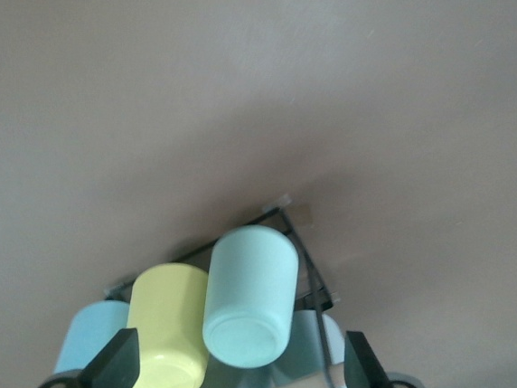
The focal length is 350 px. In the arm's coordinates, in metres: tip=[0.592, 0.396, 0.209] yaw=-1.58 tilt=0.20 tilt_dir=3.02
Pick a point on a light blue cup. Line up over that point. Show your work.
Light blue cup: at (252, 279)
Where the gripper would land: (254, 251)
Offset right in the picture ≈ -0.001 m
Offset up in the picture ≈ -0.012 m
Picture right, in the arm's axes = (cos(yaw), sin(yaw)) = (cos(-1.58), sin(-1.58)) = (-0.009, -1.000)
Picture up, in the arm's axes = (-sin(yaw), cos(yaw)) = (1.000, -0.009)
Move = offset right × picture right + offset up × picture up = -0.001 × (-0.009, -1.000) + (-0.012) × (1.000, -0.009) = (-0.012, 0.001) m
New position = tip + move = (0.592, 0.396) + (-0.012, 0.001) = (0.580, 0.397) m
Length of the move = √((-0.012)² + 0.001²) = 0.012 m
Lined up before the move (within 0.02 m)? 0.012 < 0.02, so yes
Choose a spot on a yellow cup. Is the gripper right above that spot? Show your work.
Yellow cup: at (168, 296)
Where the gripper would land: (254, 251)
Offset right in the picture ≈ -0.066 m
Offset up in the picture ≈ -0.035 m
Picture right, in the arm's axes = (cos(yaw), sin(yaw)) = (cos(-1.58), sin(-1.58)) = (-0.009, -1.000)
Picture up, in the arm's axes = (-sin(yaw), cos(yaw)) = (1.000, -0.009)
Move = offset right × picture right + offset up × picture up = -0.066 × (-0.009, -1.000) + (-0.035) × (1.000, -0.009) = (-0.034, 0.066) m
New position = tip + move = (0.592, 0.396) + (-0.034, 0.066) = (0.558, 0.462) m
Length of the move = √((-0.034)² + 0.066²) = 0.074 m
Lined up (within 0.02 m)? 0.074 ≥ 0.02, so no
